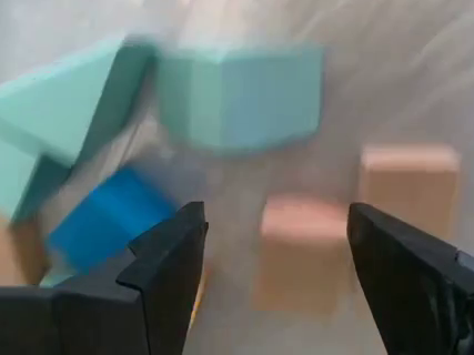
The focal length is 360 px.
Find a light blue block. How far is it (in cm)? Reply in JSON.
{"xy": [239, 93], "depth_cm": 10.7}
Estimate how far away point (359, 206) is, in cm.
10.1
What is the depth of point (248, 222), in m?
0.148
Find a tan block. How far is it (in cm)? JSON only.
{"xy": [410, 172], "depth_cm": 11.5}
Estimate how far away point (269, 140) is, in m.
0.118
